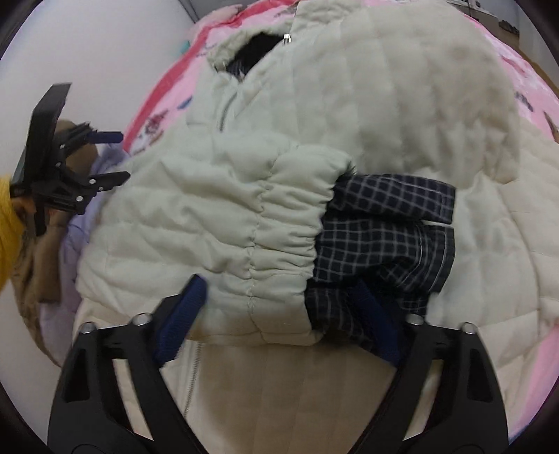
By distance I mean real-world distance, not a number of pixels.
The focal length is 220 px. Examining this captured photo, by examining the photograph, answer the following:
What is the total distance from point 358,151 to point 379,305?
0.287 ft

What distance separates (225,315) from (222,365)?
6.9cm

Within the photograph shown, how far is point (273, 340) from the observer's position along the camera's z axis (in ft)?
0.347

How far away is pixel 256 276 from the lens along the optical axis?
4.08 inches

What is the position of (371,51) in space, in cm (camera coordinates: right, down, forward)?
(6.0, -11.1, 9.7)

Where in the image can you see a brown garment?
[31,265]

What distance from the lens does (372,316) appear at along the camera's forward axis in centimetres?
7.8

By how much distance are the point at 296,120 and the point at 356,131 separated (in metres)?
0.044

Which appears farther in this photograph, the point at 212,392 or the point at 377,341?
the point at 212,392

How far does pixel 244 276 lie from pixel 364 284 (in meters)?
0.059

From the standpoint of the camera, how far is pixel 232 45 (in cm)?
25.0

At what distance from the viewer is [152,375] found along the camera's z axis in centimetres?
4.5

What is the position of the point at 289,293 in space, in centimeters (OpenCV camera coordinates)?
(0.5, 3.3, 9.6)

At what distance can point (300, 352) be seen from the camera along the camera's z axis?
12.1 centimetres

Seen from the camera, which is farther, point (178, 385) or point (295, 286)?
point (178, 385)

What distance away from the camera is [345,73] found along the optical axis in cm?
11.2

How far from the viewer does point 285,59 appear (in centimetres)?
15.3

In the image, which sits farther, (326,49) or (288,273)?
(326,49)

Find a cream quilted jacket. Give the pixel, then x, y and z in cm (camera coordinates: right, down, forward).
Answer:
(367, 115), at (5.3, -6.4, 10.9)
